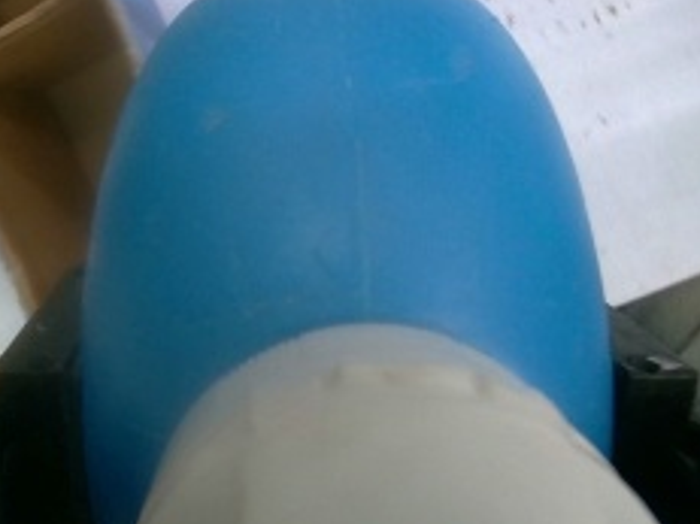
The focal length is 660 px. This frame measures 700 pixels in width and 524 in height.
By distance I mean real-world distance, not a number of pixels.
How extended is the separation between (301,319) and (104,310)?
2.8 centimetres

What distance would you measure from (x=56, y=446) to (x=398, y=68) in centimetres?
6.7

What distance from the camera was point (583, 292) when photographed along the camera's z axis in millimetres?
93

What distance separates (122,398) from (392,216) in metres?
0.041

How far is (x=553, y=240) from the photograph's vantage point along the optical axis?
0.090 metres

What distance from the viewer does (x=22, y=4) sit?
406 mm

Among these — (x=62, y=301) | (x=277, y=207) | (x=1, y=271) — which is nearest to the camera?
(x=277, y=207)

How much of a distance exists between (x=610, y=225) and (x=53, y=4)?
37.3cm

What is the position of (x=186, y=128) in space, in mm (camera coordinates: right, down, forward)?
(-21, -17, 83)

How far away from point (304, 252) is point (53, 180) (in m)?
0.343

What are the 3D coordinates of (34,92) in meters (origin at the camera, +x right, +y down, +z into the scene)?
(-0.203, -0.110, 0.397)

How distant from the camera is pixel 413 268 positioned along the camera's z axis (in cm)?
7.9

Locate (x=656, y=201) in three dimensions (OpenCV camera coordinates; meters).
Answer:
(0.199, -0.040, 0.470)

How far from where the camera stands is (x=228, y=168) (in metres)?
0.080

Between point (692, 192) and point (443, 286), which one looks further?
point (692, 192)

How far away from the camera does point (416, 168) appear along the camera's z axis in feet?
0.270

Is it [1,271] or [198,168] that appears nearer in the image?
[198,168]

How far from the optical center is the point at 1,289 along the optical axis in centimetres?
45.4

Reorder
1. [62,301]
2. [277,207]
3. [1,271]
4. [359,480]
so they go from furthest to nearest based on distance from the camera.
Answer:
[1,271], [62,301], [277,207], [359,480]

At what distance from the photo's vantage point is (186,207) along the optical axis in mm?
80

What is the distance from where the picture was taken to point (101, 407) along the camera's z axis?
0.082 metres

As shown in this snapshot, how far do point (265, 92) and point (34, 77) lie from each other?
34.6 centimetres

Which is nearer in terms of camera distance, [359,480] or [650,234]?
[359,480]
